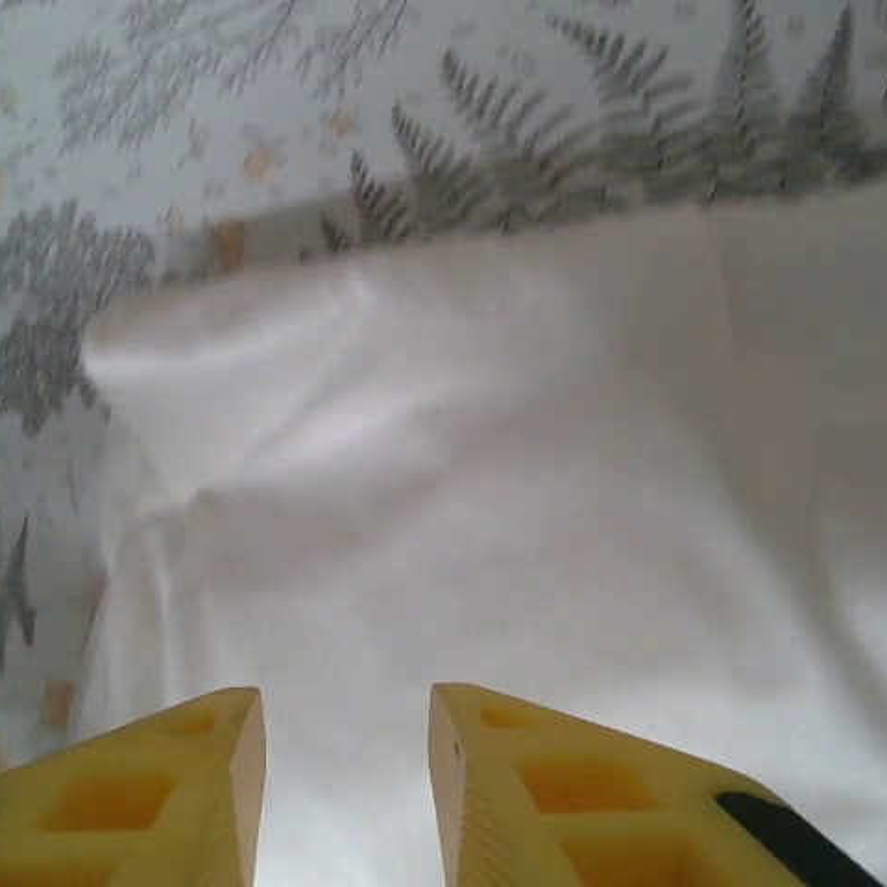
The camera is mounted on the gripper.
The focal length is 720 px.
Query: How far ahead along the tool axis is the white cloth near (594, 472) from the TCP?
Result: 72 millimetres
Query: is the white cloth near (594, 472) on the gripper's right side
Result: yes
